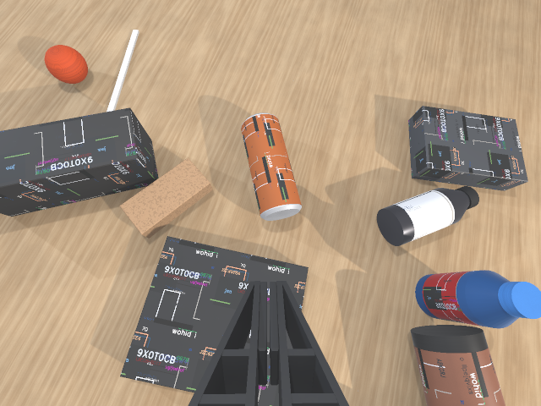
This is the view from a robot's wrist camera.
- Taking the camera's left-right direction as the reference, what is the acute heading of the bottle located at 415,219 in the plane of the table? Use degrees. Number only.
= 21
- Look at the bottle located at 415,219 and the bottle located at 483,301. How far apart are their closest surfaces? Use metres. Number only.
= 0.047
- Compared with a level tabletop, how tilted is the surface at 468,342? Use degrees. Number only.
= 3
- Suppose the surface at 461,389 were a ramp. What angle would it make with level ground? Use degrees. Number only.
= 33
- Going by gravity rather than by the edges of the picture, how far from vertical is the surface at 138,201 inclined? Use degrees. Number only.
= 90
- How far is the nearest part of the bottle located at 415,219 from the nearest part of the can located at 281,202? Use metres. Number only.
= 0.103
